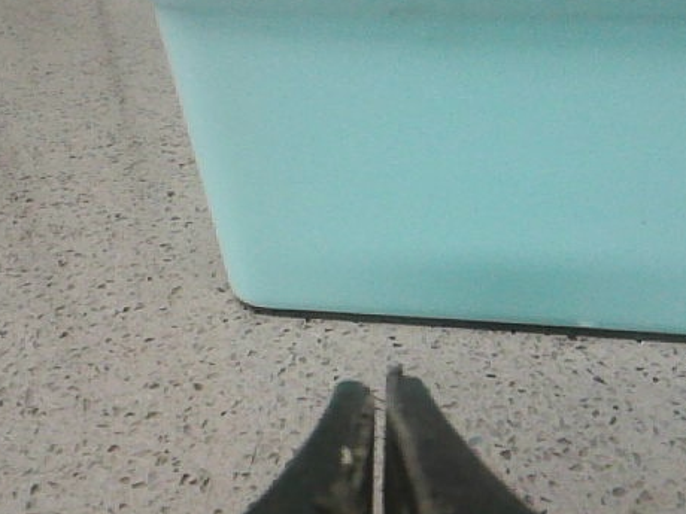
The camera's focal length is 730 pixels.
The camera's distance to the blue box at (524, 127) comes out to 16cm.
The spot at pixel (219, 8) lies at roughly 15cm from the camera.
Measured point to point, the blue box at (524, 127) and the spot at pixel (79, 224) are 16cm apart.
